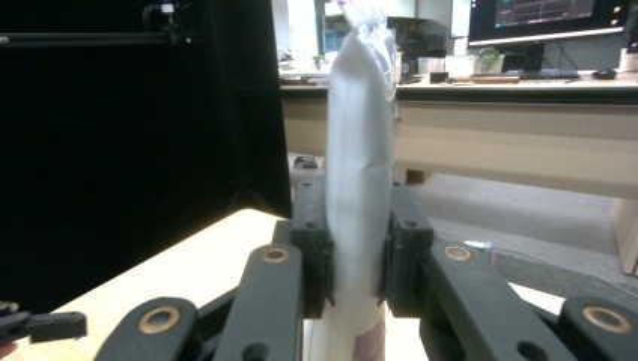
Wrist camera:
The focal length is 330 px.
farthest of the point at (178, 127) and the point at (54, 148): The point at (178, 127)
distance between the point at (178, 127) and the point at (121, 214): 0.41 m
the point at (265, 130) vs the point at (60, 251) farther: The point at (265, 130)
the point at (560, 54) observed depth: 1.68 m
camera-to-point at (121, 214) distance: 1.24 m
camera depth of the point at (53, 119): 1.03 m
